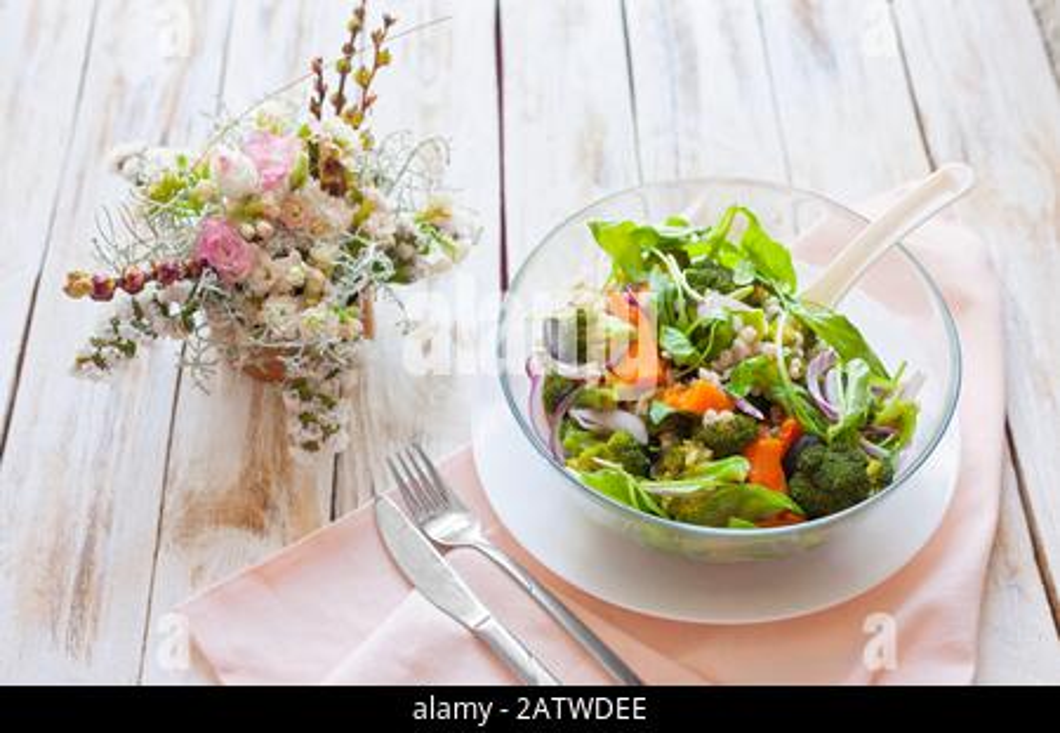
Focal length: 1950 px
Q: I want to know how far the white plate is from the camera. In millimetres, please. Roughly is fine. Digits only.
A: 943
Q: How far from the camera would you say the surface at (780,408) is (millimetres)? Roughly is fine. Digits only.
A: 949
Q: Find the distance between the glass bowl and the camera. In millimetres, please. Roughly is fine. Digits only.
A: 1062
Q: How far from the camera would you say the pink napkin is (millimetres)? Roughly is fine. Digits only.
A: 926
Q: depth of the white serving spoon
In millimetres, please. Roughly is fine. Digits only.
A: 1002
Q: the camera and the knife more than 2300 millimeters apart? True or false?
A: false
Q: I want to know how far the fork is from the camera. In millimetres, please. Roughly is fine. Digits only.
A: 960
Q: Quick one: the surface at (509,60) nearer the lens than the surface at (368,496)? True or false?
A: false
